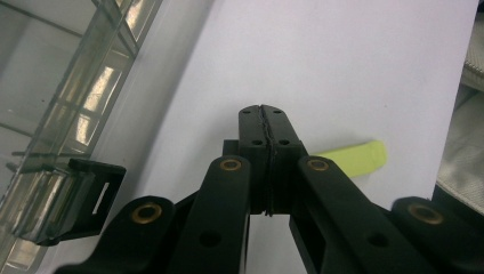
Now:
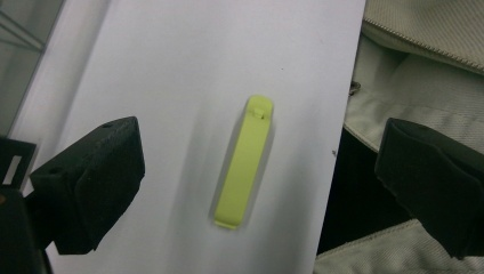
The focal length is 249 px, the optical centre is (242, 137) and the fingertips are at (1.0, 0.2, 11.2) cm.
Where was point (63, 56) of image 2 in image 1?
[154, 65]
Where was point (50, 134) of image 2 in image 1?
[137, 154]
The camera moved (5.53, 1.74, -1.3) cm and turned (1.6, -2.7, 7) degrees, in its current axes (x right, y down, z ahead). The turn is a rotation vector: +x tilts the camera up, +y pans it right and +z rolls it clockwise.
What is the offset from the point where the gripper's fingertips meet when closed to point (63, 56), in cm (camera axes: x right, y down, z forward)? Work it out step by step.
Match in image 1: (154, 65)
Lens distortion: small
Without the rotation = (154, 65) rotated by (-1.6, 2.7, -7) degrees = (160, 84)
Disparity in x = 160 - 63 = 97 px
Pixels from centre = 160 - 242 = -82 px
Depth = (focal length · move right - pixels from centre · move ahead) / disparity = (249 · 5.53 - (-82) · (-1.3)) / 97 = (1376.97 - 106.6) / 97 = 1270.37 / 97 = 13.1 cm
Right of the camera = (x - centre x) · depth / focal length = (63 - 242) · 13.1 / 249 = -9.4 cm
Down from the camera = (y - centre y) · depth / focal length = (56 - 137) · 13.1 / 249 = -4.3 cm
Offset = (right, down, depth) - fingertips = (-9.4, -4.3, 13.1) - (1.0, 0.2, 11.2) = (-10.4, -4.5, 1.9) cm
Would the fingertips close on that exact spot? no
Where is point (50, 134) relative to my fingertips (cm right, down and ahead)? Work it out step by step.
Match in image 1: (137, 154)
Lens distortion: small
Without the rotation = (137, 154) rotated by (-1.6, 2.7, -7) degrees = (153, 172)
Disparity in x = 153 - 50 = 103 px
Pixels from centre = 153 - 242 = -89 px
Depth = (focal length · move right - pixels from centre · move ahead) / disparity = (249 · 5.53 - (-89) · (-1.3)) / 103 = (1376.97 - 115.7) / 103 = 1261.27 / 103 = 12.2 cm
Right of the camera = (x - centre x) · depth / focal length = (50 - 242) · 12.2 / 249 = -9.4 cm
Down from the camera = (y - centre y) · depth / focal length = (134 - 137) · 12.2 / 249 = -0.1 cm
Offset = (right, down, depth) - fingertips = (-9.4, -0.1, 12.2) - (1.0, 0.2, 11.2) = (-10.4, -0.3, 1.0) cm
Would the fingertips close on that exact spot? no
